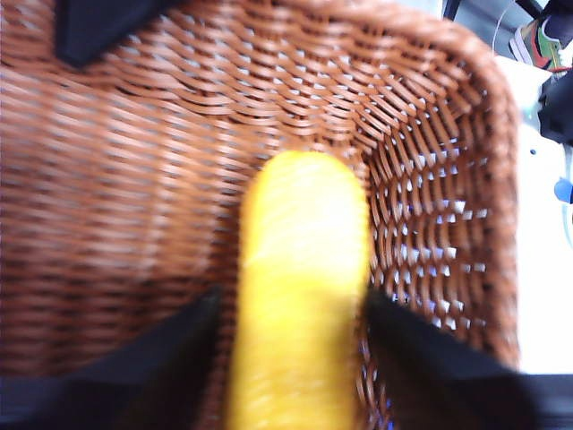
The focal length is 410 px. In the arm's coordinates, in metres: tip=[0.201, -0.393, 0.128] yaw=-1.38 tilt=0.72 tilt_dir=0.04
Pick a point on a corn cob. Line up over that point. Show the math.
Corn cob: pixel (299, 278)
Where the gripper would land: (293, 298)
Gap right in the picture: about 0.000 m
Gap up in the picture: about 0.004 m
Picture right, in the arm's axes = (cos(yaw), sin(yaw)) = (cos(-1.38), sin(-1.38)) = (0.190, -0.982)
Picture up, in the arm's axes = (-sin(yaw), cos(yaw)) = (0.982, 0.190)
Move = gap right * picture right + gap up * picture up = 0.000 * (0.190, -0.982) + 0.004 * (0.982, 0.190) = (0.004, 0.001) m
New position = tip + move = (0.201, -0.393) + (0.004, 0.001) = (0.205, -0.392) m
Length of the move = sqrt(0.004^2 + 0.001^2) = 0.004 m
Lined up before the move (within 0.02 m)? 0.004 < 0.02, so yes
